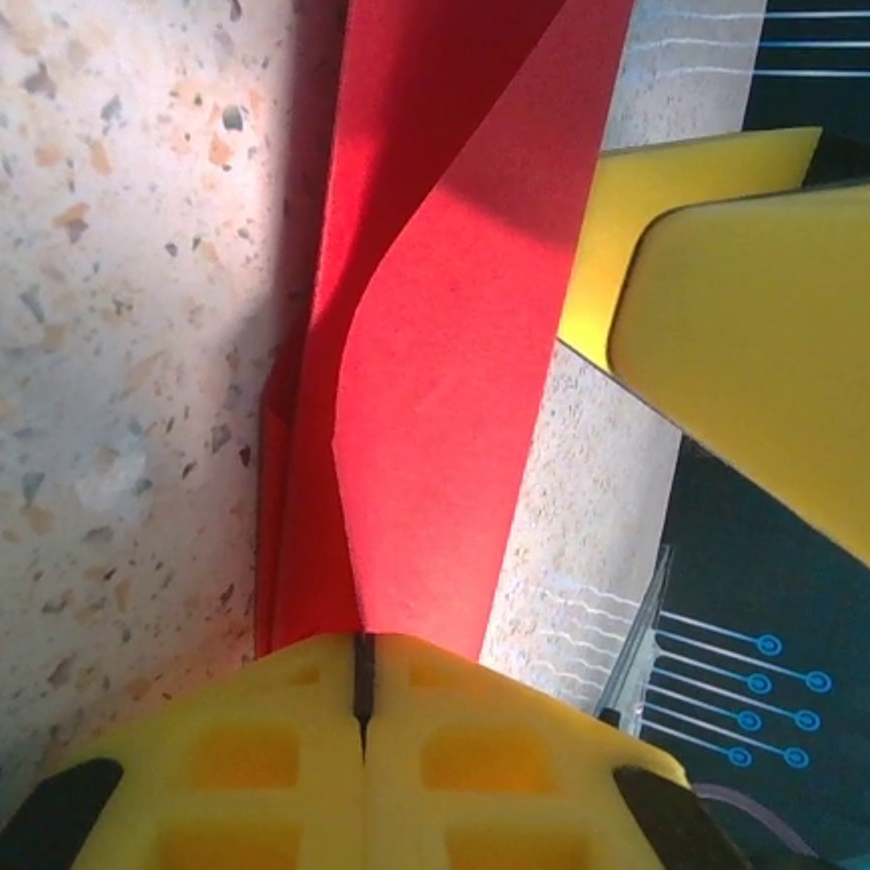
Q1. What depth would a depth sensor at the camera report for the layered red paper at pixel <486, 27>?
(A) 0.036 meters
(B) 0.059 meters
(C) 0.155 meters
(D) 0.095 meters
A1. (D) 0.095 meters

Q2. Looking through the gripper camera, what's the vertical distance between the gripper's aim line and the layered red paper at pixel <486, 27>?
(A) 0.069 meters down
(B) 0.069 meters up
A2. (B) 0.069 meters up

Q3. Which way must you shift to be aligned with the layered red paper at pixel <486, 27>: left or right?
(A) left
(B) right
A3. (B) right

